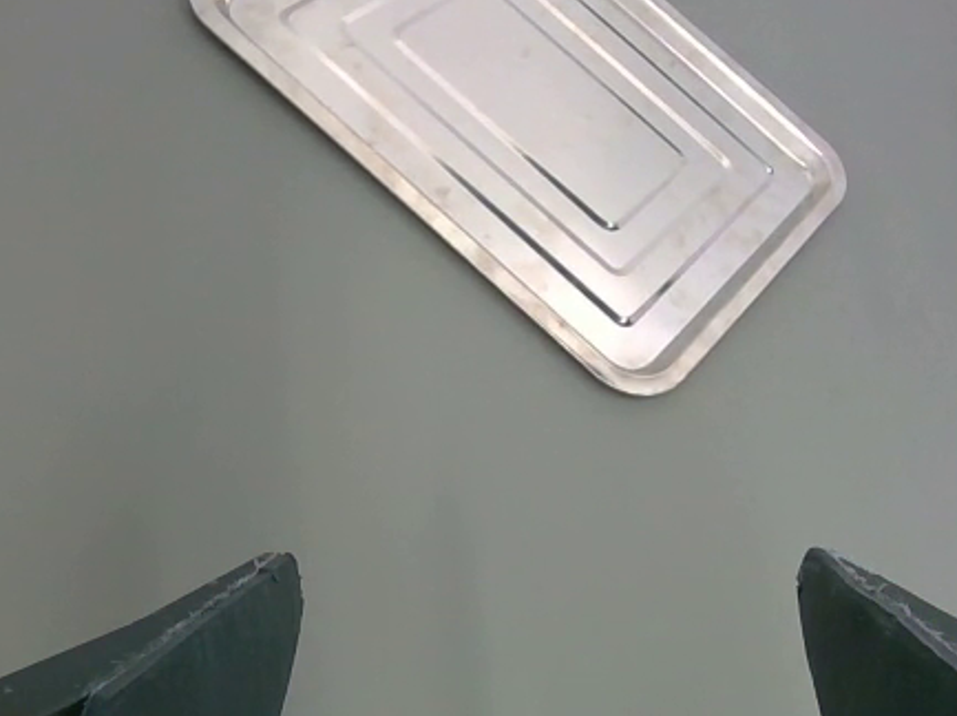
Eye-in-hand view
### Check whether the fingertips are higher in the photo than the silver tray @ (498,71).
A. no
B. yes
A.

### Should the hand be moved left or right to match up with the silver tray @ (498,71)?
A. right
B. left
B.

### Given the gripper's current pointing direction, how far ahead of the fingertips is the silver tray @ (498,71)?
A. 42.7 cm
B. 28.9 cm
A.

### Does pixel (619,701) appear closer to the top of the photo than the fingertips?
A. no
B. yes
A.

